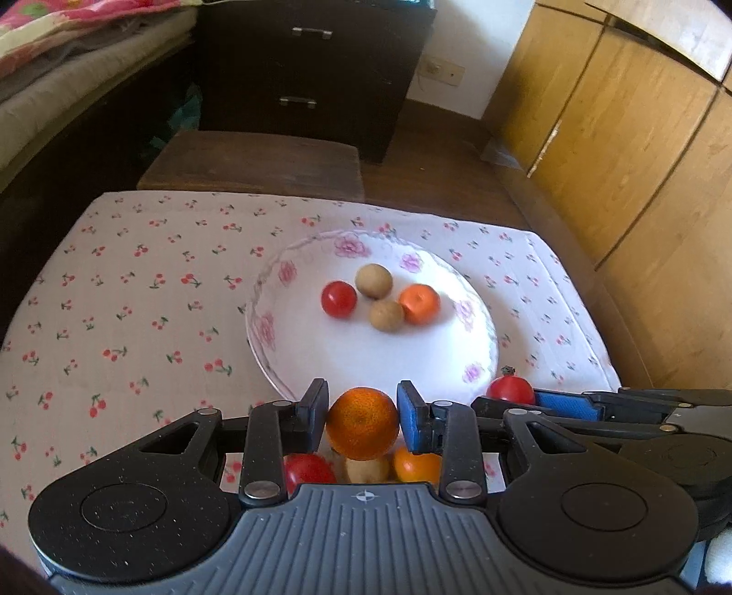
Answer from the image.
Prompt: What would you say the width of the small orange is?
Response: 3.2 cm

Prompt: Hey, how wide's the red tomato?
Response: 2.8 cm

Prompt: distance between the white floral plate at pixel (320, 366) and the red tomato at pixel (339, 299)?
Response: 5.1 cm

